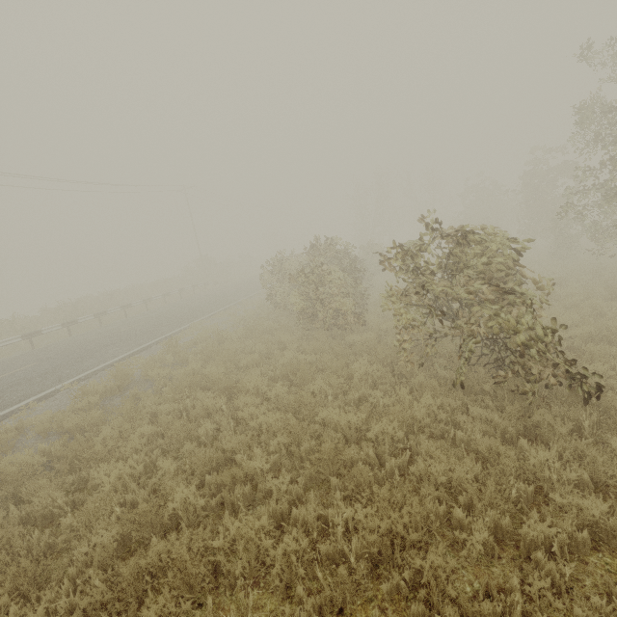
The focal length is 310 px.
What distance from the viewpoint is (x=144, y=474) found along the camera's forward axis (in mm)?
5535

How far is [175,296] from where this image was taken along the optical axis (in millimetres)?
29797

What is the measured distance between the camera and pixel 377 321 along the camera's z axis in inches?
447

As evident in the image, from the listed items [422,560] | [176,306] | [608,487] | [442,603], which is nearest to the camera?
[442,603]

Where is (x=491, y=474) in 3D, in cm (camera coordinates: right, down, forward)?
(270, 246, 456)

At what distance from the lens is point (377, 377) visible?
24.1ft

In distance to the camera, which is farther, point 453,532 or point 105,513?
point 105,513

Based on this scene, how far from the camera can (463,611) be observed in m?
2.86

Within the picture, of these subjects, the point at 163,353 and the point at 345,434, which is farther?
the point at 163,353

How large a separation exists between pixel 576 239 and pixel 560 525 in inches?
793

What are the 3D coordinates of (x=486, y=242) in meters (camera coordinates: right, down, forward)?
(3.43, -1.27, 5.95)

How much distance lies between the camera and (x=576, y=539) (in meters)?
3.33

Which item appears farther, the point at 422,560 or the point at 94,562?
the point at 94,562

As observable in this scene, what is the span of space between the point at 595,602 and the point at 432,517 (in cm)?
142

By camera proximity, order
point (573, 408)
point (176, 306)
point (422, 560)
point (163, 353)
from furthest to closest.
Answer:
point (176, 306) → point (163, 353) → point (573, 408) → point (422, 560)

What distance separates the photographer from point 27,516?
485 centimetres

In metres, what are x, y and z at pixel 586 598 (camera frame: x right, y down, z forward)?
(2.70, 2.82, 3.00)

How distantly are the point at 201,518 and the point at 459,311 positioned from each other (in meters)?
5.52

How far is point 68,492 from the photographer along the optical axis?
5.52 meters

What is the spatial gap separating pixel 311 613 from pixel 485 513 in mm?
2345

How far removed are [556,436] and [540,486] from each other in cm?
84

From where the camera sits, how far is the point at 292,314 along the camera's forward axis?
15102 mm
